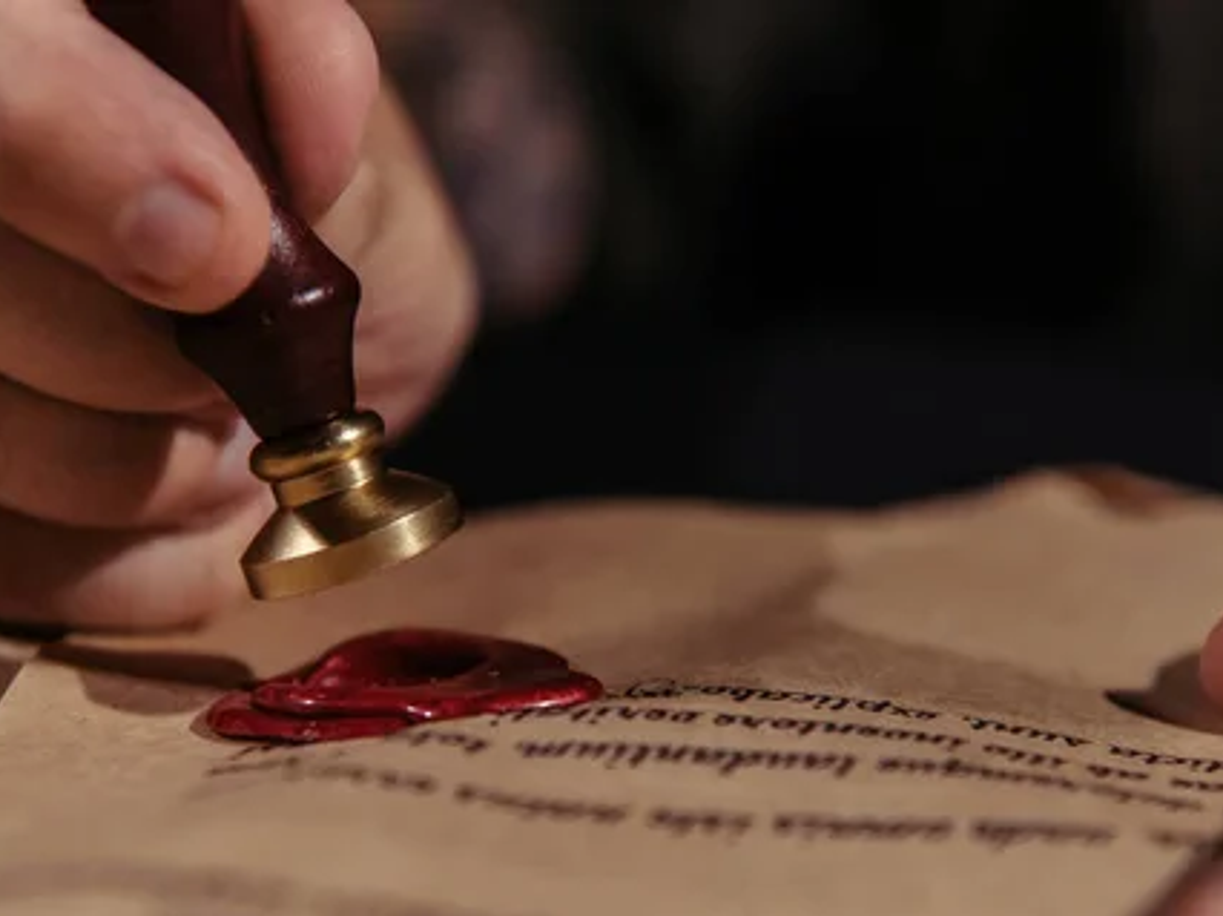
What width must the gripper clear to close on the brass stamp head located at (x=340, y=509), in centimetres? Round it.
2cm
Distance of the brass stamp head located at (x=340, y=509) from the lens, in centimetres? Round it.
34cm
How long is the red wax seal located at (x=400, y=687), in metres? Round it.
0.04m
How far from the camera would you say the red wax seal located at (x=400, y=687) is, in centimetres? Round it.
35cm
